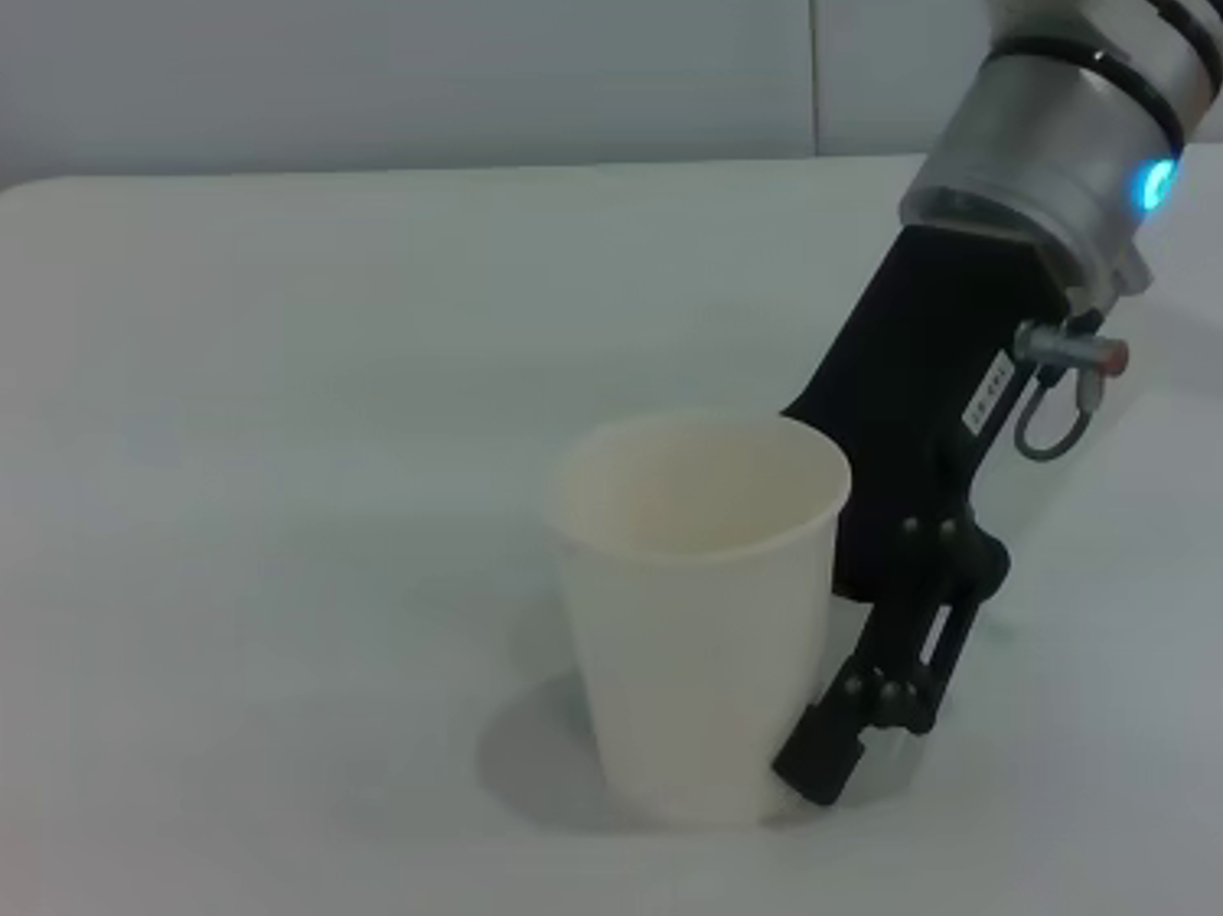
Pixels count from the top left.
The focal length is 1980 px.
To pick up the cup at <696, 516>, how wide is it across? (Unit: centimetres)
5.9 cm
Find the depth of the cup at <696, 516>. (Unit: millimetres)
465 mm
